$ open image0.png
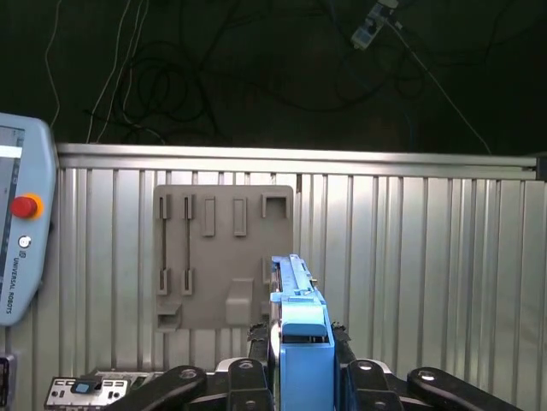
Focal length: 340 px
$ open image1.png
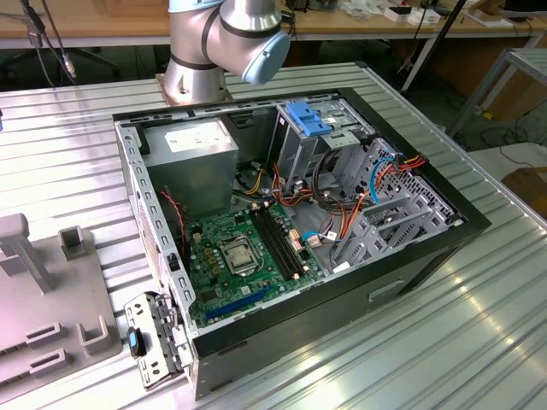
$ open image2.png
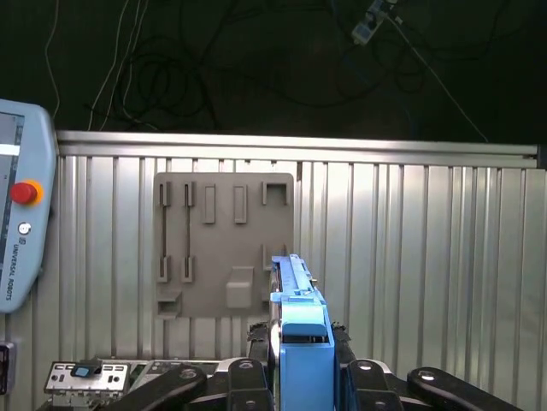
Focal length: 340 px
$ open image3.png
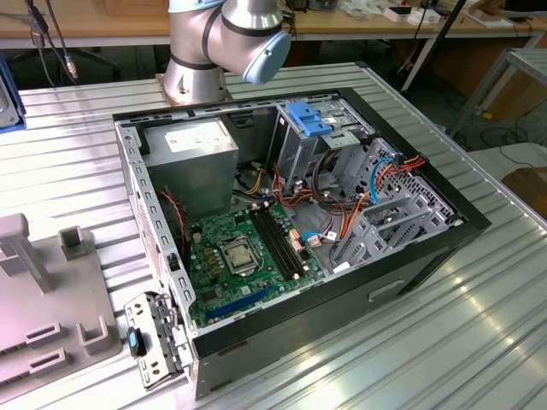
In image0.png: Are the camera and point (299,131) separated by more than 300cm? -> no
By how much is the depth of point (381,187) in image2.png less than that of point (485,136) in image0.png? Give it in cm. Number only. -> 82.9
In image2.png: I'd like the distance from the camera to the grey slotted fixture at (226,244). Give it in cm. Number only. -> 50.6
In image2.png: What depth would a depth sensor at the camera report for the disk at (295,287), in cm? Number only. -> 17.8
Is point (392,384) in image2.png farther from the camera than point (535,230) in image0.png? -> no
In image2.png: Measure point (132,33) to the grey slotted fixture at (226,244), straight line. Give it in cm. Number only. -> 118.2
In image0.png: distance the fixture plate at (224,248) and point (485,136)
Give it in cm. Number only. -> 130.7
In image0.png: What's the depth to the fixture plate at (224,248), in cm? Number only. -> 50.6
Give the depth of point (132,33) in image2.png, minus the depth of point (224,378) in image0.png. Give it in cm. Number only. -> 119.3
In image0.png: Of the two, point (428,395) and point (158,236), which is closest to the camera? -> point (428,395)
